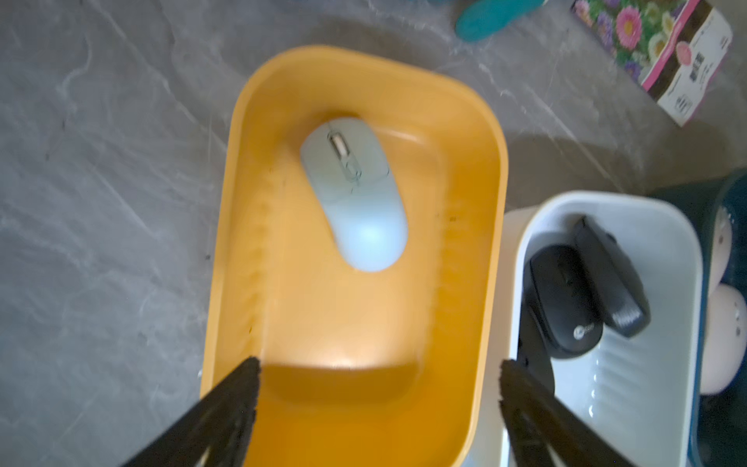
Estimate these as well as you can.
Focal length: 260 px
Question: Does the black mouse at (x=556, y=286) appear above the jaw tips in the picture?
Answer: Yes.

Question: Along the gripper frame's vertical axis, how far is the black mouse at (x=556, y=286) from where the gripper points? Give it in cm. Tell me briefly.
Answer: You'd move 5.5 cm down.

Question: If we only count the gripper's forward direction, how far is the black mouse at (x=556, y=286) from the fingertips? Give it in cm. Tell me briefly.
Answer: Looks like 11.5 cm.

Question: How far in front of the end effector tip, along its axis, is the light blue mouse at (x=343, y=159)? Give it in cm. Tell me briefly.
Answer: About 11.6 cm along the axis.

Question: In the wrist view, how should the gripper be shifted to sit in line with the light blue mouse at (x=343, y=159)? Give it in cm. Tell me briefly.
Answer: Go 2.2 cm to the left and 4.6 cm up.

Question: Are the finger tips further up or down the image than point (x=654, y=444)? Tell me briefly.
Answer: The finger tips are further up in the image.

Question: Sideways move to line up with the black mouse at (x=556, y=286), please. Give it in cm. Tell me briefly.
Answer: Close to 15.4 cm to the right.

